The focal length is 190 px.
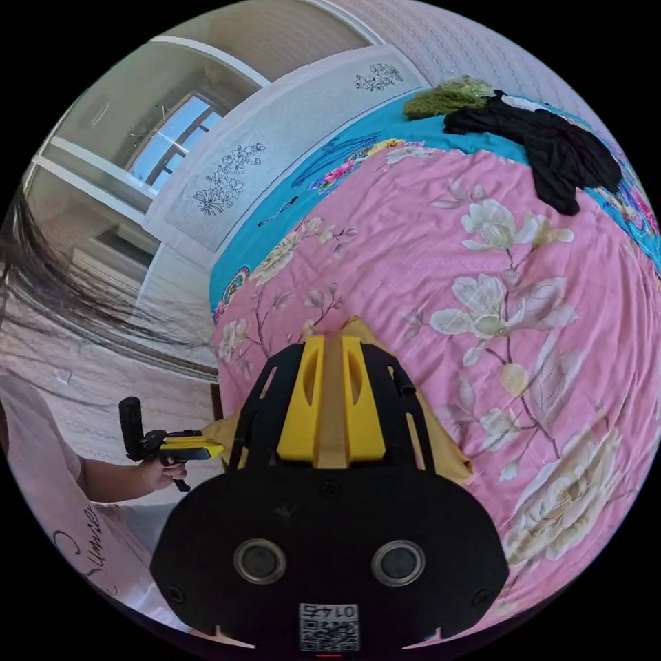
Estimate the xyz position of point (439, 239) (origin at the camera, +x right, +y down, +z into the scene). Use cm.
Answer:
(13.6, -12.4, 20.5)

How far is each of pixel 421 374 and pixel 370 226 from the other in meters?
0.240

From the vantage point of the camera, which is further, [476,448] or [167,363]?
[167,363]

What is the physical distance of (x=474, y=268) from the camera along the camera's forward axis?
0.573 ft

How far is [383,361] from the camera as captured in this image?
0.095 metres

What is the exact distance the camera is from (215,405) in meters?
1.374

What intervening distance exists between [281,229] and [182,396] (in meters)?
1.364

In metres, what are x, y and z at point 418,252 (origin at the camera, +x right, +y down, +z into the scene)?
(0.109, -0.109, 0.218)

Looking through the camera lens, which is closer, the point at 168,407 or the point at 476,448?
the point at 476,448

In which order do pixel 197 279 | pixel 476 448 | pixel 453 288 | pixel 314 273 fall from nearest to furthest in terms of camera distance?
pixel 476 448 < pixel 453 288 < pixel 314 273 < pixel 197 279

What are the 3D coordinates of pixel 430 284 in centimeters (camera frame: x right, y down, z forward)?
(11.2, -6.1, 20.0)

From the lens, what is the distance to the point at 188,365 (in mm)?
1276

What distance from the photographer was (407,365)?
0.192 m

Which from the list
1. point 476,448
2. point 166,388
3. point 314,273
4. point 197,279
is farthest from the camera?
point 166,388

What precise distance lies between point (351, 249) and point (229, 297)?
44.5cm

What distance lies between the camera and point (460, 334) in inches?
6.65

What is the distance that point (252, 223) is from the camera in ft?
2.239

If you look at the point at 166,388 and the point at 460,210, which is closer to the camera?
the point at 460,210

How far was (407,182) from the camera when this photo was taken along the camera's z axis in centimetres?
26.1

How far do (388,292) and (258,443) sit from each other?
0.214m

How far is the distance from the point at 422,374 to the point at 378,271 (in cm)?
14.3

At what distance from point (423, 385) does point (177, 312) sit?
1349 millimetres

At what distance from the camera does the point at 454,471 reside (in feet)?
0.409
